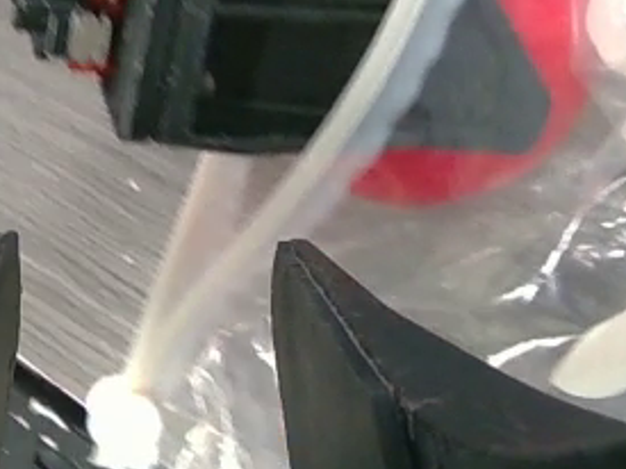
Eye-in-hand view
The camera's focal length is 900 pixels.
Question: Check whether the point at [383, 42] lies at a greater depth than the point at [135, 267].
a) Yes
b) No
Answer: b)

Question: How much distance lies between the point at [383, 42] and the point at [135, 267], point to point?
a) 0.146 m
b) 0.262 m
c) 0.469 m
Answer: a)

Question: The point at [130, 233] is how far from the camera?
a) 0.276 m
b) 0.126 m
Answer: a)

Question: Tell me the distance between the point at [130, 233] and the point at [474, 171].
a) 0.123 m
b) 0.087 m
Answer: a)

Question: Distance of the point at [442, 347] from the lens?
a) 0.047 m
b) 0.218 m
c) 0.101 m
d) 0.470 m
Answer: c)

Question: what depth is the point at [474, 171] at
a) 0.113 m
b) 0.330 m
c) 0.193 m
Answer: c)

